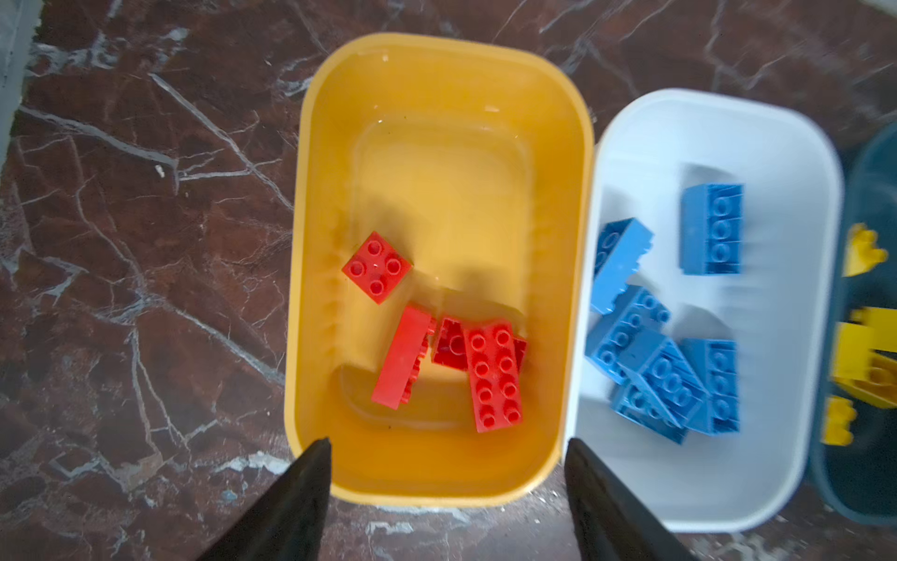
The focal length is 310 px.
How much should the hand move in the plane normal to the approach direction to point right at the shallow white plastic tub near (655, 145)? Right 15.3 centimetres; up 6.7 centimetres
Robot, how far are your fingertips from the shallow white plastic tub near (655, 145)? 24.4 centimetres
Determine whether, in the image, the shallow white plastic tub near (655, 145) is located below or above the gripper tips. Above
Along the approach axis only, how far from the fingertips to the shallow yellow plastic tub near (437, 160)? 18.5 centimetres
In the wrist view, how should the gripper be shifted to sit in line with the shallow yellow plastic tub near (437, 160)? Left 0.4 centimetres; up 5.7 centimetres
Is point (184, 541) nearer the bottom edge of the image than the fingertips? Yes
